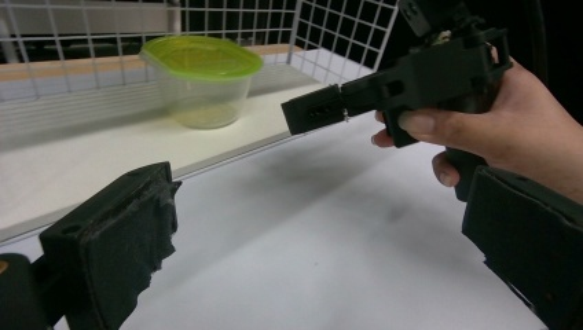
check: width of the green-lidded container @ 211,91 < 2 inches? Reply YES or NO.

NO.

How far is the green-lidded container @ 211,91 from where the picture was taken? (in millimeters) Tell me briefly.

Looking through the camera, the green-lidded container @ 211,91 is about 265 millimeters away.

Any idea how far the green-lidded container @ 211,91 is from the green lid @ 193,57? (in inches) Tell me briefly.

As the crow flies, the green-lidded container @ 211,91 to the green lid @ 193,57 is 2.4 inches.

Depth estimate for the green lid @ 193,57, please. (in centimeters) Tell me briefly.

The camera is separated from the green lid @ 193,57 by 29.9 centimeters.

